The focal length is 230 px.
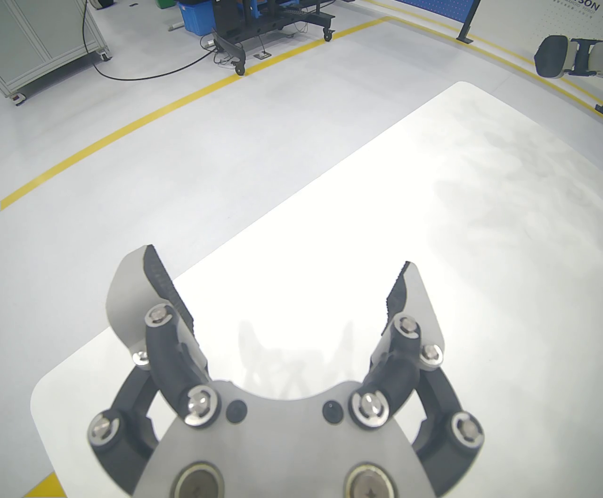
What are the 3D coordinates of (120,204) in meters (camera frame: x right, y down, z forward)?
(-0.870, -0.249, 1.139)

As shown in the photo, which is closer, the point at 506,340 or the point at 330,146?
the point at 506,340

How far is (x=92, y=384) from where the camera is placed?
0.229m

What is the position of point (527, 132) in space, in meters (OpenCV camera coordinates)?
(0.520, -0.262, 0.443)

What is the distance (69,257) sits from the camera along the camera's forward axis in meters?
1.003

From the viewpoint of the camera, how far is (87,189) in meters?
1.195

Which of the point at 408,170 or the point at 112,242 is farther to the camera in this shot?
the point at 112,242

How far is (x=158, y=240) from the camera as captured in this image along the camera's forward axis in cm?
103.9

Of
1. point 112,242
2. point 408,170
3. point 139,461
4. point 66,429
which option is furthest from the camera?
point 112,242

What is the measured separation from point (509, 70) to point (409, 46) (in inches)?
36.27

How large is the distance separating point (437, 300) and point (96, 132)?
206.9 centimetres

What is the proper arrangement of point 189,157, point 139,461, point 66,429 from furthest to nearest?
point 189,157 → point 66,429 → point 139,461

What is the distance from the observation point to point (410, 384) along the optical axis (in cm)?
6.7

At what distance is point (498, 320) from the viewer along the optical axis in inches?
10.72

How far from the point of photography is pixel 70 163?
4.258ft

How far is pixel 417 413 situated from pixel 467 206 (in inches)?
12.31

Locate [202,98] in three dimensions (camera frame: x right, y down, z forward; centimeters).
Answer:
(-60.9, -110.1, 156.6)

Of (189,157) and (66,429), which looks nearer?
(66,429)

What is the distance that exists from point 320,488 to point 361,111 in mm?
1792

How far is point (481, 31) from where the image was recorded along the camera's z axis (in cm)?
190.8

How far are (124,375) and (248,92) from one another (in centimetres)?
186.7

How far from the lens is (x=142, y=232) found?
105.8 centimetres

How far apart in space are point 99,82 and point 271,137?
1720mm
